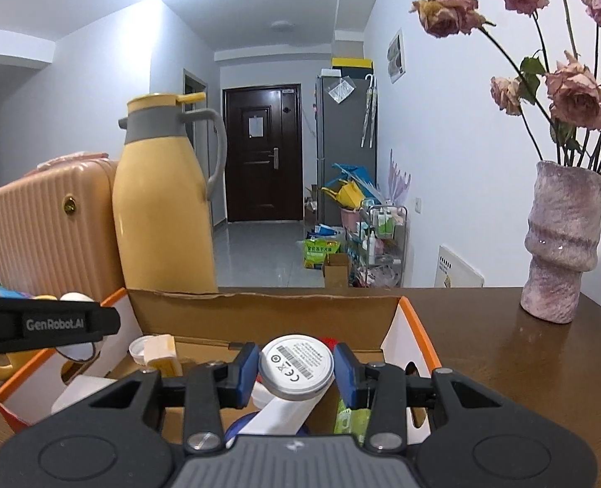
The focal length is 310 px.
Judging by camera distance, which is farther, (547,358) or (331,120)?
(331,120)

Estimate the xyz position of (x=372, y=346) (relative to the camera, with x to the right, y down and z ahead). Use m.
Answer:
(0.080, 0.111, 0.320)

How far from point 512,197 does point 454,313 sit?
62.9 cm

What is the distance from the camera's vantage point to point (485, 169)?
94.4 cm

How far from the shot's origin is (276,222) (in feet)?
15.375

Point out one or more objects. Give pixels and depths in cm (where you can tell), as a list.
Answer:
- white strip (279,414): 16.0 cm
- small cream block (162,348): 26.1 cm
- round white disc (296,367): 13.2 cm
- green packet (349,420): 19.2 cm
- white cap (140,348)
- brown table (504,372): 26.5 cm

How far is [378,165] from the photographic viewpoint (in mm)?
2649

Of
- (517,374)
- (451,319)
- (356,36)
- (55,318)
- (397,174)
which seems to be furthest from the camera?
(356,36)

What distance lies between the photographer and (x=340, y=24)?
2812mm

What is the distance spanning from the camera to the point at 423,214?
5.244ft

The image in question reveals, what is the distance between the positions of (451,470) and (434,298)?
452 millimetres

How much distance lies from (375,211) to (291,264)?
1312 mm

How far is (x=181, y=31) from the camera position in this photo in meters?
2.652

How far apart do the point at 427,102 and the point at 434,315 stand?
140.9 cm

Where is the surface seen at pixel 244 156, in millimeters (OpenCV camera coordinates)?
(-813, -1303, 4399)

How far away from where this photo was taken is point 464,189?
111.7cm

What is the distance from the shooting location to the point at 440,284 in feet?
4.242
